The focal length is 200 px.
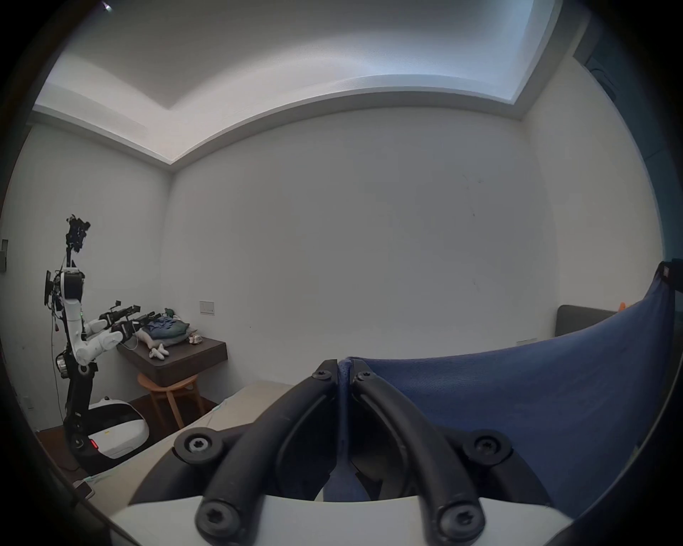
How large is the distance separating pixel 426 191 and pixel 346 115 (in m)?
0.779

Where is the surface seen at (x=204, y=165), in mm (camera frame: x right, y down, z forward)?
(-1254, -990, 1389)

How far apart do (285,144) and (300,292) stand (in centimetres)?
102.8

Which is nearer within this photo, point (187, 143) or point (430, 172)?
point (430, 172)

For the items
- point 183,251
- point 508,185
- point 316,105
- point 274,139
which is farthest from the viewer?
point 183,251

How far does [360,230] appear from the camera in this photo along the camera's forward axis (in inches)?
42.44

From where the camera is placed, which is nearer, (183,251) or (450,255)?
(450,255)

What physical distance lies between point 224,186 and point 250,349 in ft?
4.024

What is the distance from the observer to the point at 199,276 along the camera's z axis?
1.332m

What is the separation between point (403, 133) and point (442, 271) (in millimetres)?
879

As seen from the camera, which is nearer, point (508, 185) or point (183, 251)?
point (508, 185)

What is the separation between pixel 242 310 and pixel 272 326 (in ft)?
0.823

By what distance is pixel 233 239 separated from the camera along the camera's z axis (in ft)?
4.136

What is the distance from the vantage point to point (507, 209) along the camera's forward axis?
0.895 meters

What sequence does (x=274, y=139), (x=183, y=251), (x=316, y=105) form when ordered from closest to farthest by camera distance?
1. (x=316, y=105)
2. (x=274, y=139)
3. (x=183, y=251)

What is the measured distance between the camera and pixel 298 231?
1.154 m

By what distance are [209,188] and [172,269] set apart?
811 millimetres

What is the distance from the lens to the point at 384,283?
41.12 inches

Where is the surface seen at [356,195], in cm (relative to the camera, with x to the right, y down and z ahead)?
(8.1, -44.2, 108.9)

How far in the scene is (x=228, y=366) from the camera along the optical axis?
1262 millimetres

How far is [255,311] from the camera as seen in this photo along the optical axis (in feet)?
3.960

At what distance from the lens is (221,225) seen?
4.231 feet

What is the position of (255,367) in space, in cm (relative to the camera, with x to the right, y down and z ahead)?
(-58.8, 63.5, 120.7)
